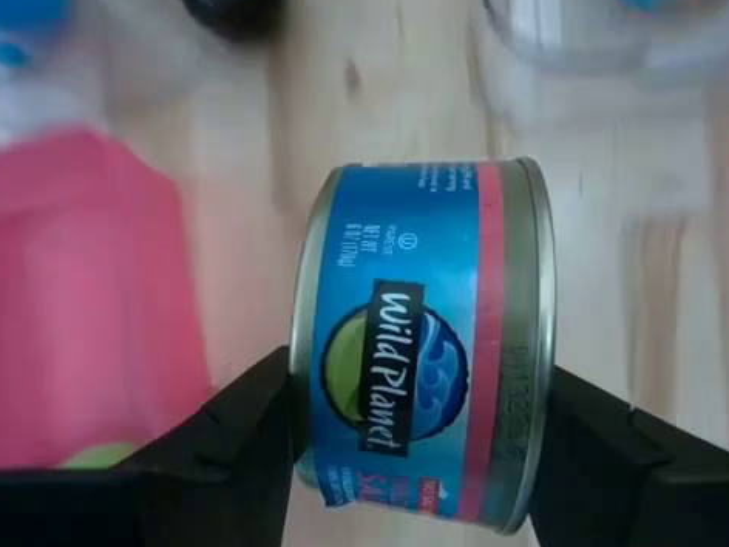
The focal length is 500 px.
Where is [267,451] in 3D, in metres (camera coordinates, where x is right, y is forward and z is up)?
(-0.014, 0.071, -0.025)

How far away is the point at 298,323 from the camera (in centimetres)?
8.8

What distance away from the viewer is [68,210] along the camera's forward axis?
0.291m

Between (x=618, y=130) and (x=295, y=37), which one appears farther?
(x=295, y=37)

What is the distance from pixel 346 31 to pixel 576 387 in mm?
242

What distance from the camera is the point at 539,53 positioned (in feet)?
0.831

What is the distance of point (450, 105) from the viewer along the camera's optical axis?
260mm

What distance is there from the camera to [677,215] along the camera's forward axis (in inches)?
9.56

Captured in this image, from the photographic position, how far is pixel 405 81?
26.4 cm

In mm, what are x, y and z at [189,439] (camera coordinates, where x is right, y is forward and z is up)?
(-23, 64, -21)

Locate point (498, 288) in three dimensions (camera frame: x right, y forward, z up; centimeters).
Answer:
(2.2, 8.2, -0.2)

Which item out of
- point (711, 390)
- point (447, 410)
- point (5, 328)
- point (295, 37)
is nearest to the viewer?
point (447, 410)

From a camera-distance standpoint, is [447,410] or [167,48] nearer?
[447,410]

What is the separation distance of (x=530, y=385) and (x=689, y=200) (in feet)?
0.705

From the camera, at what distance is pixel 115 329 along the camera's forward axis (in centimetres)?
28.5

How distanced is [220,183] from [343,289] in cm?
21.4

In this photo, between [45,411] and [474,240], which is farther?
[45,411]

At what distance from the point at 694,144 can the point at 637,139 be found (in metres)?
0.026

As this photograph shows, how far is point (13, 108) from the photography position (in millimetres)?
297

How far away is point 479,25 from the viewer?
258 millimetres

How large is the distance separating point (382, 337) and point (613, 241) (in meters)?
0.205

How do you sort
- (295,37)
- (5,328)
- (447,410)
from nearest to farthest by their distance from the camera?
(447,410)
(295,37)
(5,328)

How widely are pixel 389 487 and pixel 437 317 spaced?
0.033 meters
